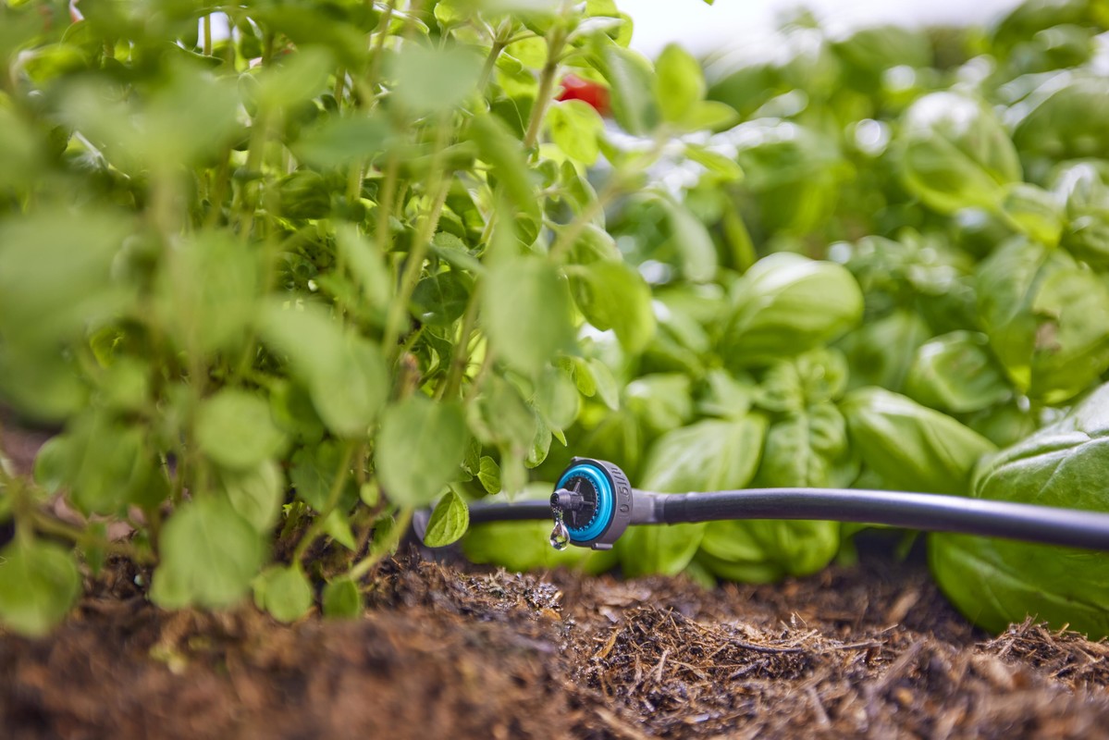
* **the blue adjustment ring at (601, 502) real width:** 16mm
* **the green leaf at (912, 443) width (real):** 24mm
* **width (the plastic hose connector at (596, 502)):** 20mm
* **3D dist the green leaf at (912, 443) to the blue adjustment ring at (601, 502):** 104mm
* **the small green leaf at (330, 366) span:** 21mm
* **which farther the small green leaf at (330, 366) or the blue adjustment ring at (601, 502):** the blue adjustment ring
